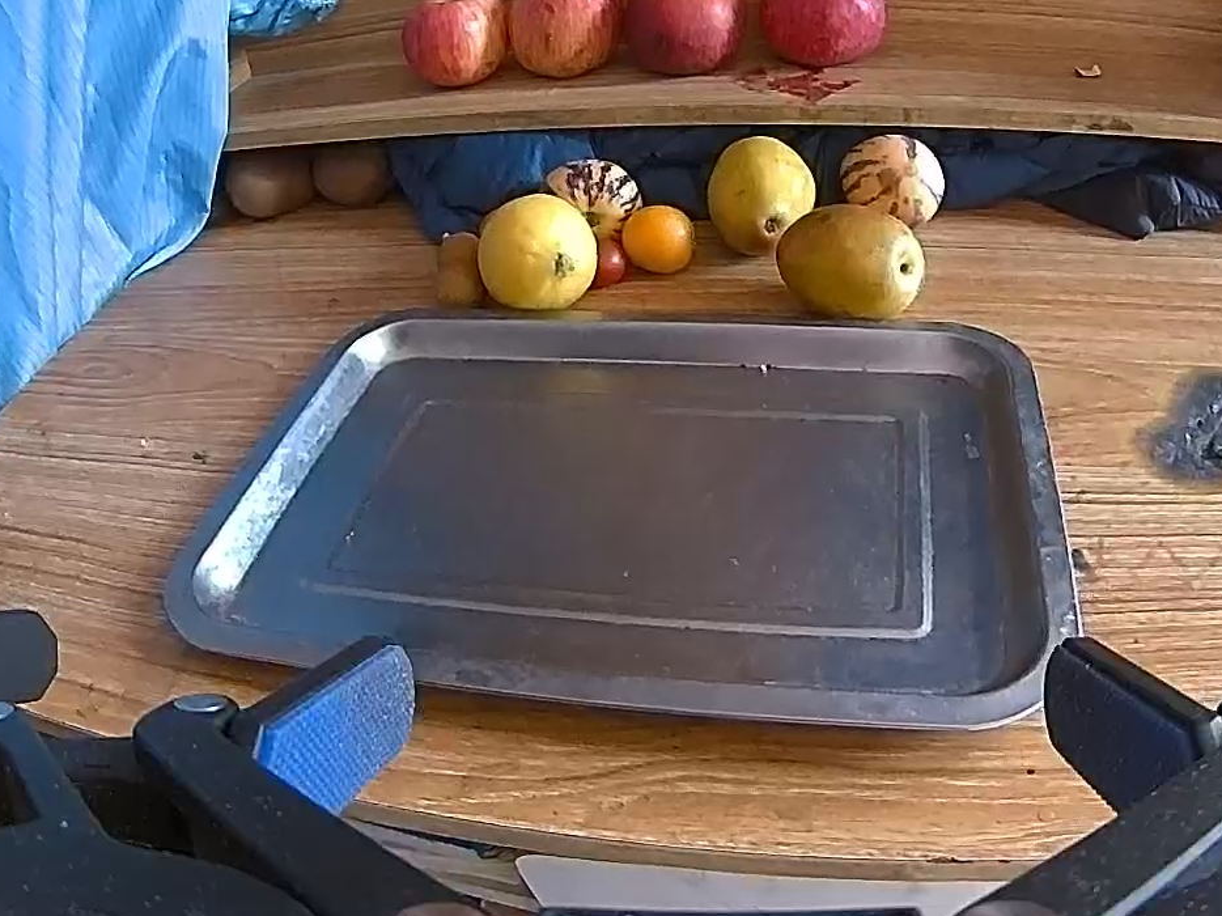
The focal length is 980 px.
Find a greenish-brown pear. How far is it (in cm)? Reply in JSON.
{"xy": [849, 262], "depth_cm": 40.2}
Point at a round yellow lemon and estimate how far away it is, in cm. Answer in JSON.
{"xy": [538, 251], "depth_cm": 42.0}
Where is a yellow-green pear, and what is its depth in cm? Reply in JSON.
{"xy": [760, 193], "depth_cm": 45.4}
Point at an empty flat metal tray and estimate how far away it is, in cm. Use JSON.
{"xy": [993, 347], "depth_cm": 39.1}
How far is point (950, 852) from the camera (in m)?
0.23
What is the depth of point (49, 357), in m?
0.45
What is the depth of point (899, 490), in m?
0.35
